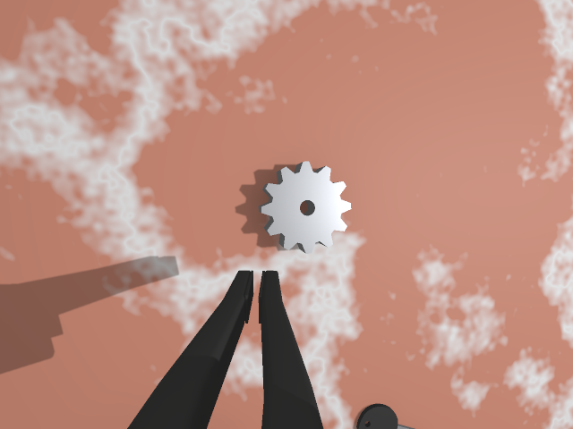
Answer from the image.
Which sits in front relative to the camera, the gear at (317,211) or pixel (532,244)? the gear at (317,211)
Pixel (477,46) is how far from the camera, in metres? 0.202 metres
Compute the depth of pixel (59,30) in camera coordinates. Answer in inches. 6.2 inches
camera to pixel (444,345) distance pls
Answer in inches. 8.2 inches
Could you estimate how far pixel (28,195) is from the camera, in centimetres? 16.0 centimetres
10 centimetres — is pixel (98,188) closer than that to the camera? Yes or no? no
